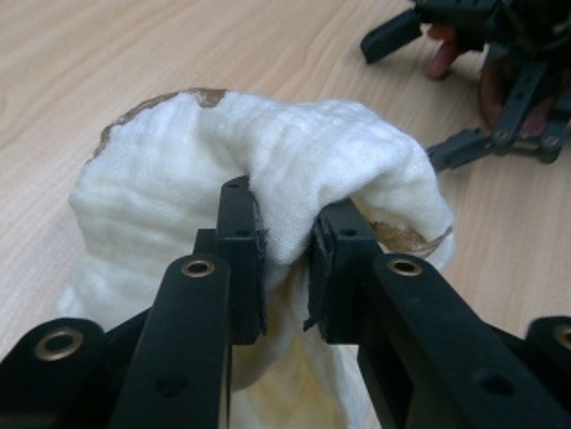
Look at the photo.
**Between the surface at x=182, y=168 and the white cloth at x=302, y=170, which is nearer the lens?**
I'd say the white cloth at x=302, y=170.

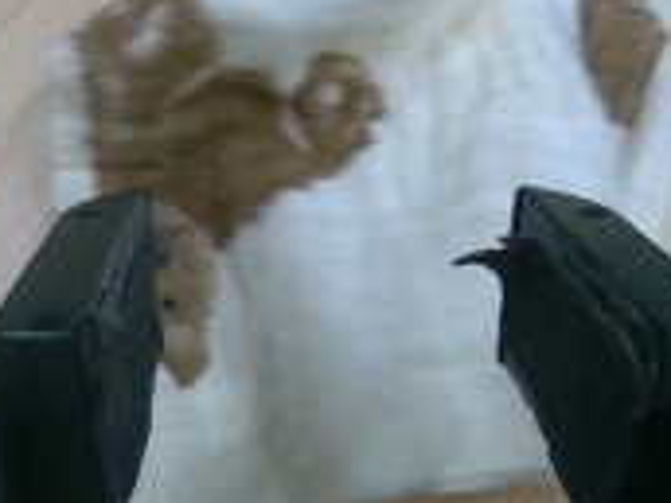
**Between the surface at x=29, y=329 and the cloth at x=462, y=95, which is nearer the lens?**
I'd say the surface at x=29, y=329.

